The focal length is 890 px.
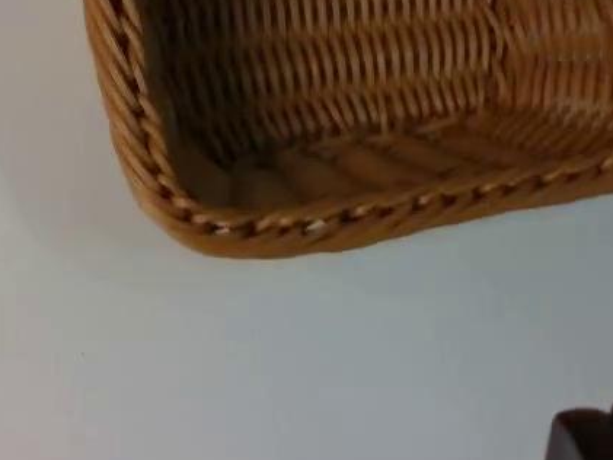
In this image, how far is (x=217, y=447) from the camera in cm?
32.5

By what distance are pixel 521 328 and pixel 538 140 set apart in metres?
0.08

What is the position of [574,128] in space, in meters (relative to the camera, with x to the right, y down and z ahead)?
(0.103, -0.039, 0.347)

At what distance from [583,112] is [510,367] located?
0.11m

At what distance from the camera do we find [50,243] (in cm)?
30.5

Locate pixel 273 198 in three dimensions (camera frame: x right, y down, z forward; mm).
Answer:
(-11, -11, 299)

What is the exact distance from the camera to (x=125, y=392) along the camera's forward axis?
12.31 inches

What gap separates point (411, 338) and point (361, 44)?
118 millimetres

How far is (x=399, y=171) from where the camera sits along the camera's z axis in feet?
1.06

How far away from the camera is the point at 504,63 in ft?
1.23

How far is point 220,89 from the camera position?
33.0cm

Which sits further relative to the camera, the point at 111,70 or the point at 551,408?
the point at 551,408

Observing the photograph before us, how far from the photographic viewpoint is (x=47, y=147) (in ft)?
1.00

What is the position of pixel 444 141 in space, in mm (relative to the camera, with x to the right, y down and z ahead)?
(55, -35, 356)

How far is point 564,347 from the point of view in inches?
15.05

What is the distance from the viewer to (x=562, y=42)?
357 millimetres

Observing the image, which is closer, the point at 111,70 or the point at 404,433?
the point at 111,70

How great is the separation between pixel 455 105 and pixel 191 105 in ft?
0.36

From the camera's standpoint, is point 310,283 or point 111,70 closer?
point 111,70

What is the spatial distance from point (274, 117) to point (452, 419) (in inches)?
5.51

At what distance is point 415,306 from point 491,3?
0.13 metres
